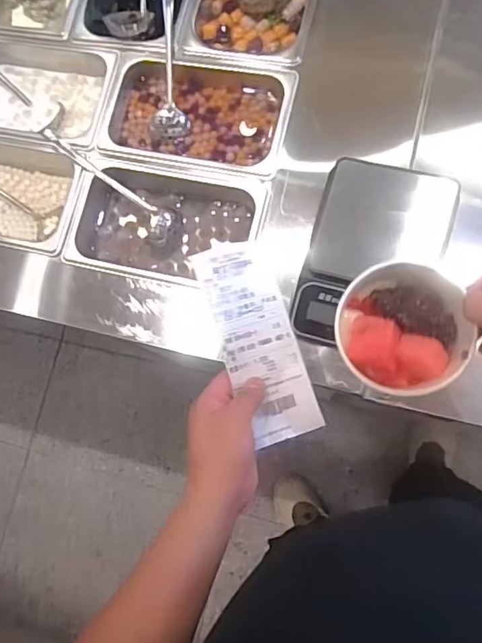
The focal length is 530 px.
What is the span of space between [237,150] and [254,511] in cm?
95.5

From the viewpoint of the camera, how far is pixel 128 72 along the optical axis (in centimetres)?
73.4

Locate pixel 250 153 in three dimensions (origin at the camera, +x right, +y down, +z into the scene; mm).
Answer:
(12, -231, 734)

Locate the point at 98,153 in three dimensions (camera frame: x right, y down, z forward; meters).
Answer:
(-0.196, -0.230, 0.722)

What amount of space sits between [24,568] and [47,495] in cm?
18.7

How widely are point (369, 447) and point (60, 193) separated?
3.274 feet

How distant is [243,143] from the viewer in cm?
73.4

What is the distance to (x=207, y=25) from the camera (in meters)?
0.758

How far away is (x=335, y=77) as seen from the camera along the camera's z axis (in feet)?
2.365

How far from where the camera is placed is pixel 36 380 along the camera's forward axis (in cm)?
147.6

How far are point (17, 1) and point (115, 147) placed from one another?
28.8cm

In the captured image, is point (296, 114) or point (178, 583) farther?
point (296, 114)

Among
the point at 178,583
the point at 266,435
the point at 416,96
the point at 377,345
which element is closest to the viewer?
the point at 178,583

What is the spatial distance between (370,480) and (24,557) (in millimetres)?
923

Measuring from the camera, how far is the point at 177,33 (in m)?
0.725

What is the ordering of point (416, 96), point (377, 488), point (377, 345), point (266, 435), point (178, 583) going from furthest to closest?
1. point (377, 488)
2. point (416, 96)
3. point (266, 435)
4. point (377, 345)
5. point (178, 583)

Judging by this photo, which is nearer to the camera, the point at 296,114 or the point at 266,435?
the point at 266,435

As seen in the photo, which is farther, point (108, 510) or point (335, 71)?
point (108, 510)

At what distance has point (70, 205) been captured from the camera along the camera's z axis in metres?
0.720

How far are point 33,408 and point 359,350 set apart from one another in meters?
1.236

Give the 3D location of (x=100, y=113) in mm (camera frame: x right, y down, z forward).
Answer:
(-196, -289, 736)

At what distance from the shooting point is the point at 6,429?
144.9cm

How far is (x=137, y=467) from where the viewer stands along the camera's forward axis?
4.693 feet
